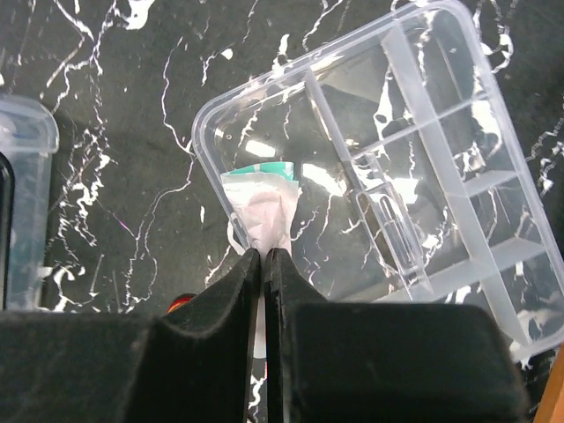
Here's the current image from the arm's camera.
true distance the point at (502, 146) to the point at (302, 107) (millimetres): 122
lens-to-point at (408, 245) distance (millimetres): 213
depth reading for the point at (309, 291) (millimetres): 94
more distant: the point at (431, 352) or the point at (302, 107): point at (302, 107)
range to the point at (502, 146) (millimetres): 205
